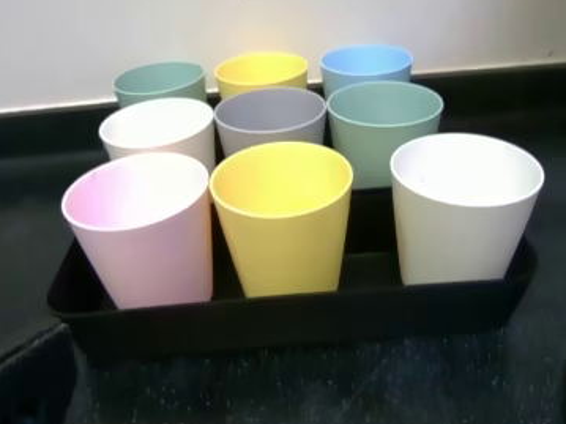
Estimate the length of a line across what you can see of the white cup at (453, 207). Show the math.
True span ~ 7.4 cm
Edge pixels: (395, 212), (534, 201)
Span in pixels = sqrt((534 - 395)**2 + (212 - 201)**2) = 139 px
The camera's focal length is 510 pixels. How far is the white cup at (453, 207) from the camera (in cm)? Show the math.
Depth = focal length * true span / span in pixels = 510 * 7.4 / 139 = 27.2 cm
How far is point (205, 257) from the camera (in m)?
0.301
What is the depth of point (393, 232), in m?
0.364
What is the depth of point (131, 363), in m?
0.298
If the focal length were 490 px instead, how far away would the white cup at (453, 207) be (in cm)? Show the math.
Depth = focal length * true span / span in pixels = 490 * 7.4 / 139 = 26.1 cm
